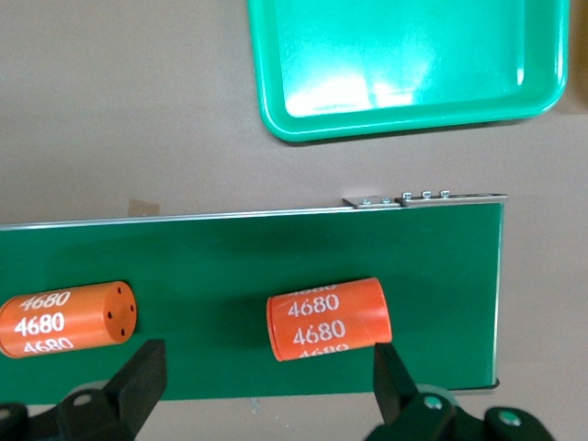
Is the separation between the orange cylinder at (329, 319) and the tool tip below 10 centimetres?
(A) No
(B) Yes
B
